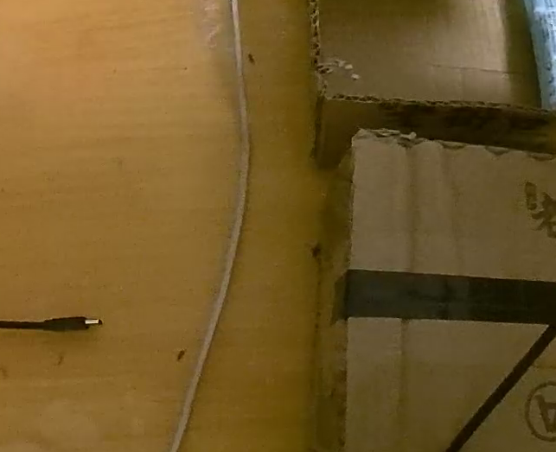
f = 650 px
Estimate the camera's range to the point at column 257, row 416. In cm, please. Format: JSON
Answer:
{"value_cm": 30.4}
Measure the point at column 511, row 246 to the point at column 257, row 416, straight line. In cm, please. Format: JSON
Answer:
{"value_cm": 14.6}
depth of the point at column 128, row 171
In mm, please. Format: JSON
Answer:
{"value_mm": 336}
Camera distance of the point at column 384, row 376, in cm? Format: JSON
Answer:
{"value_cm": 22.7}
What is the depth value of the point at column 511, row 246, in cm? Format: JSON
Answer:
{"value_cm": 24.3}
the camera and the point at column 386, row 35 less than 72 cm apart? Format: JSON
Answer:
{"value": true}
